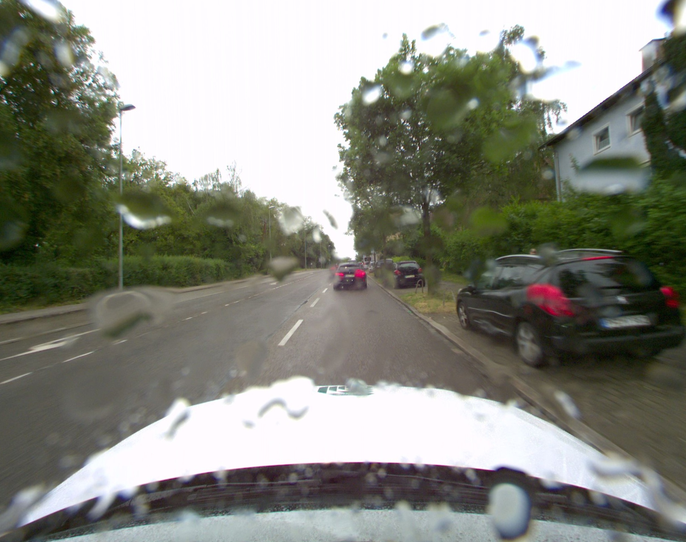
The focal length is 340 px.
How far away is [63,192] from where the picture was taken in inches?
535

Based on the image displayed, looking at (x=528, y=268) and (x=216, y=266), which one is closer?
(x=528, y=268)

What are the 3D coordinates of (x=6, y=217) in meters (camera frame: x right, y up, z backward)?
(-11.55, 1.82, -11.35)

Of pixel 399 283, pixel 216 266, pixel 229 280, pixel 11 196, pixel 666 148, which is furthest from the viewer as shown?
pixel 229 280

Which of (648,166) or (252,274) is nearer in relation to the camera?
(648,166)

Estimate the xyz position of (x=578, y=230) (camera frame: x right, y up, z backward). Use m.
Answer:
(6.76, 1.16, -9.61)

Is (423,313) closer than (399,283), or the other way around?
(423,313)

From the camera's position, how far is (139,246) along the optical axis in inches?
1956

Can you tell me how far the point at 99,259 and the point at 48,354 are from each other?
1583cm

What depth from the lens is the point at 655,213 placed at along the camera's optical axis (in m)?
7.12

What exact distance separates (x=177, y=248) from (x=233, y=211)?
16873 millimetres

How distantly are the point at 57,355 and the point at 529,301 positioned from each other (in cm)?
781

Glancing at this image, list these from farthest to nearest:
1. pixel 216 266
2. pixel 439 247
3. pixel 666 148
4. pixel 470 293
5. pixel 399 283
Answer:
pixel 216 266
pixel 439 247
pixel 399 283
pixel 666 148
pixel 470 293

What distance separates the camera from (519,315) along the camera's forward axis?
460 centimetres

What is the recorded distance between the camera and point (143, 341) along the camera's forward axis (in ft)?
22.4

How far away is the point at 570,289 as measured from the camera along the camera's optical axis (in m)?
4.13

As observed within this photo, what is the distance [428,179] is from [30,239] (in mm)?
18042

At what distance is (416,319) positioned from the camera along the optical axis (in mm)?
8643

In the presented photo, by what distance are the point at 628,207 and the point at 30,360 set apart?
42.6 feet

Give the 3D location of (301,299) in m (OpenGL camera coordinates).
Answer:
(-1.74, -1.19, -14.27)

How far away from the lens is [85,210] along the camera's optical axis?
18.2 meters

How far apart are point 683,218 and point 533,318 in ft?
17.3

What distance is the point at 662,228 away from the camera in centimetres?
724
